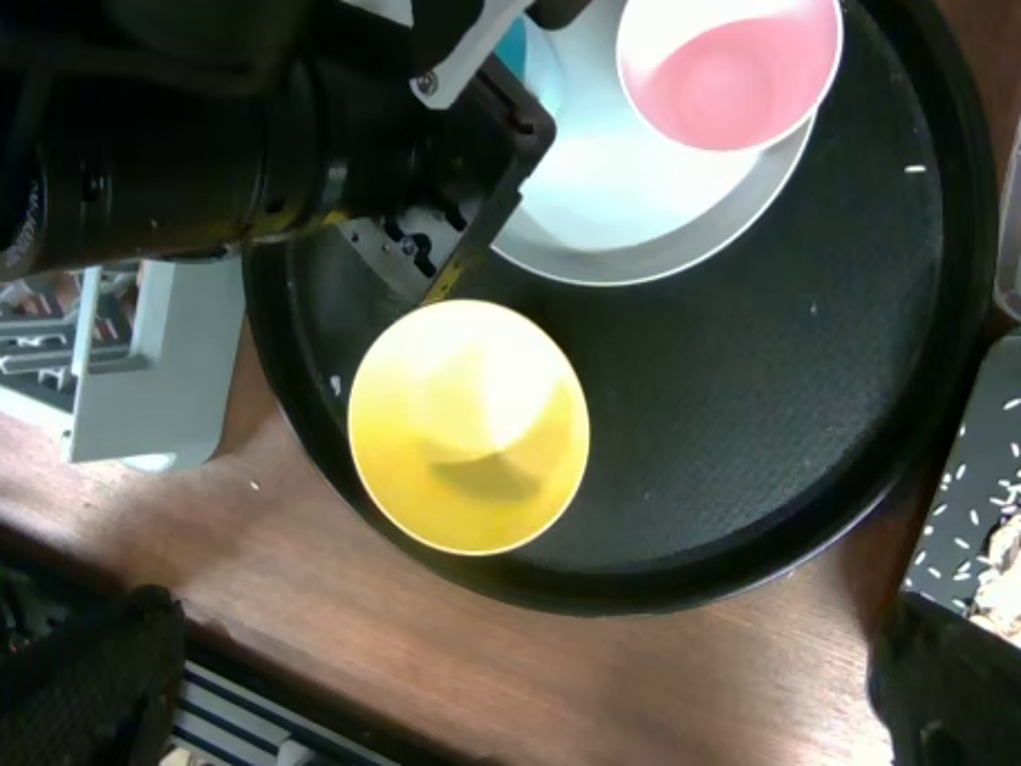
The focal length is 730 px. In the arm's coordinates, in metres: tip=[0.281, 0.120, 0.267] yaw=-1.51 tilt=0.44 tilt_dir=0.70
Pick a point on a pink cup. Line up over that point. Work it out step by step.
Pink cup: pixel (733, 23)
Where the gripper would land: (678, 391)
Error right in the picture ≈ 0.022 m
Error up in the picture ≈ 0.166 m
Picture right, in the arm's axes = (cos(yaw), sin(yaw)) = (cos(-1.51), sin(-1.51)) = (0.061, -0.998)
Picture up, in the arm's axes = (-sin(yaw), cos(yaw)) = (0.998, 0.061)
Move = error right · picture right + error up · picture up = 0.022 · (0.061, -0.998) + 0.166 · (0.998, 0.061) = (0.167, -0.012) m
New position = tip + move = (0.281, 0.120) + (0.167, -0.012) = (0.448, 0.108) m
Length of the move = √(0.167² + (-0.012)²) = 0.167 m
Lined up before the move (within 0.02 m)? 0.167 ≥ 0.02, so no
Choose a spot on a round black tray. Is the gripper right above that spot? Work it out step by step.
Round black tray: pixel (771, 366)
Where the gripper would land: (678, 391)
Error right in the picture ≈ 0.043 m
Error up in the picture ≈ 0.014 m
Picture right, in the arm's axes = (cos(yaw), sin(yaw)) = (cos(-1.51), sin(-1.51)) = (0.061, -0.998)
Picture up, in the arm's axes = (-sin(yaw), cos(yaw)) = (0.998, 0.061)
Move = error right · picture right + error up · picture up = 0.043 · (0.061, -0.998) + 0.014 · (0.998, 0.061) = (0.017, -0.042) m
New position = tip + move = (0.281, 0.120) + (0.017, -0.042) = (0.298, 0.078) m
Length of the move = √(0.017² + (-0.042)²) = 0.045 m
Lined up (within 0.02 m)? 0.045 ≥ 0.02, so no
